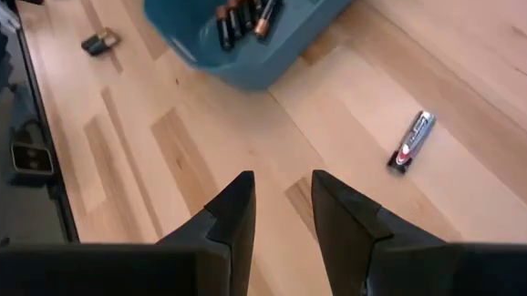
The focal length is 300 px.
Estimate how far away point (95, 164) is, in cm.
36.0
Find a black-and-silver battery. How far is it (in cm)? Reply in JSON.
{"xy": [424, 122], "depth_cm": 21.8}
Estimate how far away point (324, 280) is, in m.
0.23
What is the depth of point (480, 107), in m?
0.21
